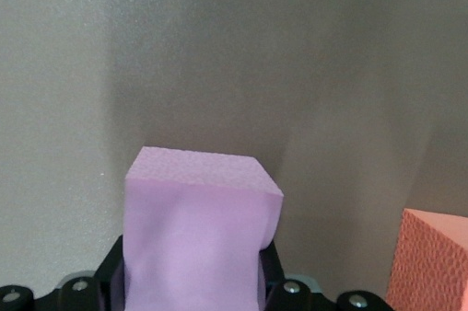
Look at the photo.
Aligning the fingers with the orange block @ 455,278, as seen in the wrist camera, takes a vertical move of 0.3 centimetres down.
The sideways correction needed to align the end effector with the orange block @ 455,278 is 11.6 centimetres to the right.
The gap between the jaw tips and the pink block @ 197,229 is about 4.2 centimetres.
